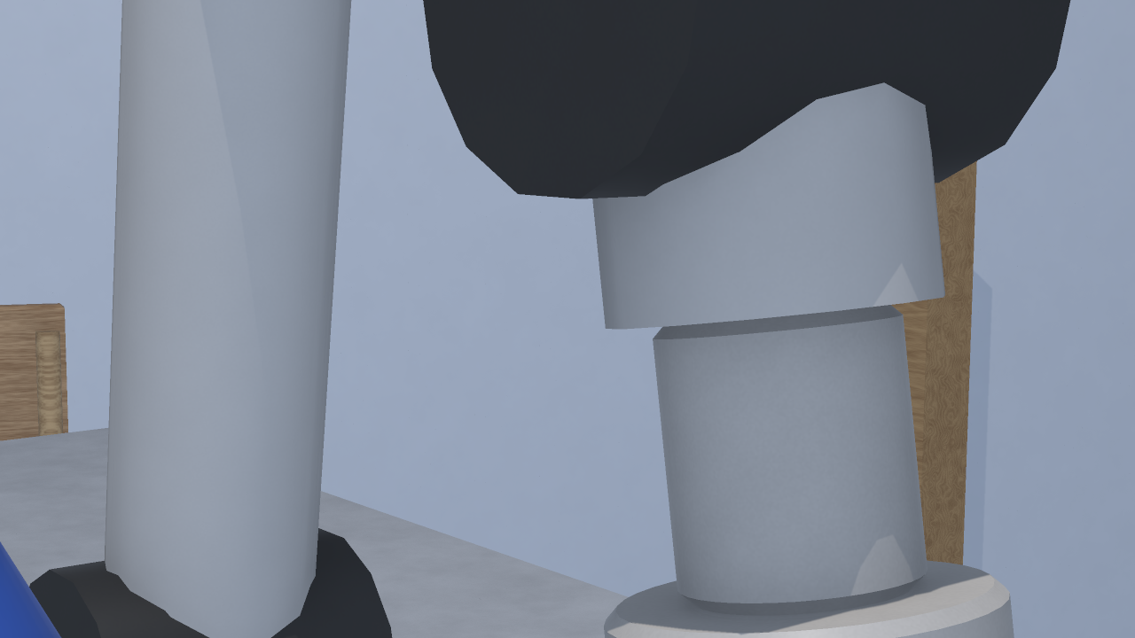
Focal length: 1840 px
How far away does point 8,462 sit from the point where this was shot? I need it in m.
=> 1.79 metres
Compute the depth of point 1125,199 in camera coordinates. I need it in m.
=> 3.05 metres
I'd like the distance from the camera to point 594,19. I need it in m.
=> 0.34 metres
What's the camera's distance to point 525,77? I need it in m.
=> 0.36 metres
